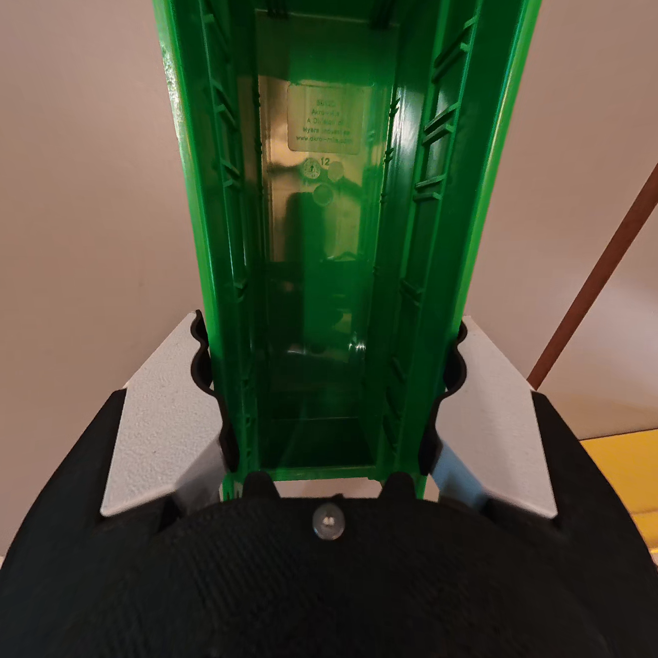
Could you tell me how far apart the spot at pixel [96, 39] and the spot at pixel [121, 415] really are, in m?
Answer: 0.201
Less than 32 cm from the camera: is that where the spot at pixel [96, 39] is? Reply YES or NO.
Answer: YES
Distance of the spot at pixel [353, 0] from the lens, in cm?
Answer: 13.1
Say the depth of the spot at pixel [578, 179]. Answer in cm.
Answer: 18.7
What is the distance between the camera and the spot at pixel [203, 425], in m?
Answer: 0.071
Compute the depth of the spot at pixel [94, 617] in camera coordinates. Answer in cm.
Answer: 3.9
